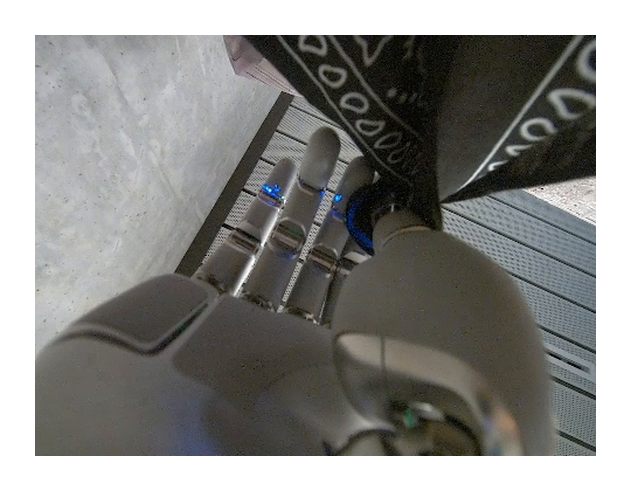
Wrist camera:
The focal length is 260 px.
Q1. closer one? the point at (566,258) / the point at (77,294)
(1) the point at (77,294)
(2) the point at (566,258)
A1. 1

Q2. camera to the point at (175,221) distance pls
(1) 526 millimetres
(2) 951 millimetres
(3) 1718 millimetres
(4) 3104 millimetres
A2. 2

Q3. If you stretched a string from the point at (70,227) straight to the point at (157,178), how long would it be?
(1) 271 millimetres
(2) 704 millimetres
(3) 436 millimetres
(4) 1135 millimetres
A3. 1

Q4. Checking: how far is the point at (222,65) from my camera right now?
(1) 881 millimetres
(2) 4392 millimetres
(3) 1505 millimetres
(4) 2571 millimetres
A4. 1

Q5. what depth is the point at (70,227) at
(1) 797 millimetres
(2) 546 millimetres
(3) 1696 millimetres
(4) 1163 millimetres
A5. 2

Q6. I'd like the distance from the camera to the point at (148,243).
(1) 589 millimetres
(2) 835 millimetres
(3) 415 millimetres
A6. 2

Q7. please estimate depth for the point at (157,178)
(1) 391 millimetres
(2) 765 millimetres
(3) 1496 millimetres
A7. 2

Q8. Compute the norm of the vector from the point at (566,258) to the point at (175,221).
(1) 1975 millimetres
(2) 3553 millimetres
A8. 1

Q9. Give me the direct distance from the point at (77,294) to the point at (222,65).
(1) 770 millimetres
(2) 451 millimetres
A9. 1

